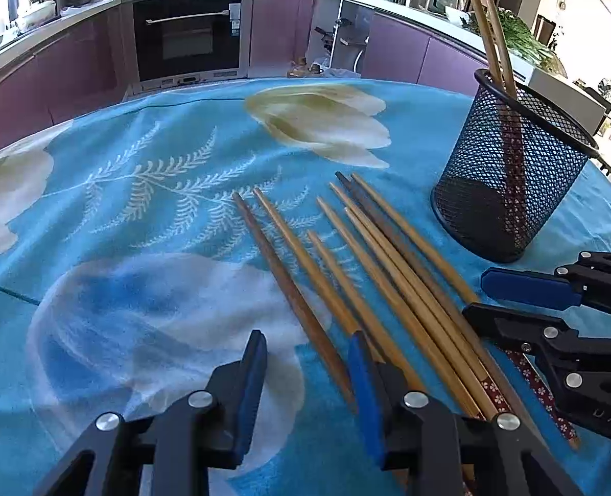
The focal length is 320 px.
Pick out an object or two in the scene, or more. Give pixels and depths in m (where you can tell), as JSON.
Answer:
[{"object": "oven", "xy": [190, 34], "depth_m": 1.725}, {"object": "blue flowered cloth", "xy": [98, 239], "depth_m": 0.148}, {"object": "black mesh cup", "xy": [507, 198]}]

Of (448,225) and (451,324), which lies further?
(448,225)

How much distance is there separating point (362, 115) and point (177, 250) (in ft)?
0.667

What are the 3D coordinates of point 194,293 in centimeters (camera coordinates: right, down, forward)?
(-5.1, 2.1, 13.7)

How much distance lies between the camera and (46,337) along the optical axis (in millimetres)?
108

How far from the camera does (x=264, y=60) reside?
207.4cm

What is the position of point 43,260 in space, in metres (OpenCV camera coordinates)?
(-0.149, 0.005, 0.133)

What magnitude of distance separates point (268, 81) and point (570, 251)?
1.031 ft

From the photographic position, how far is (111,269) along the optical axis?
138mm

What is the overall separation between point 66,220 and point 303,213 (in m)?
0.148

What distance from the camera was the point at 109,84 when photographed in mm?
1440

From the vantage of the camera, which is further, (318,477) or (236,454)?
(318,477)

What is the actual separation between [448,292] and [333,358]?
0.244 feet

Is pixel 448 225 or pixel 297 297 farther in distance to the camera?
pixel 448 225

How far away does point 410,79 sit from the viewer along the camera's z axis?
38.94 inches

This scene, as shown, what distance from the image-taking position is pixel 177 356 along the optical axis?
0.117 meters

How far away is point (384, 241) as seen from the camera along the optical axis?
17.1 cm

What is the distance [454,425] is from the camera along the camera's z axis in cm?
6.2
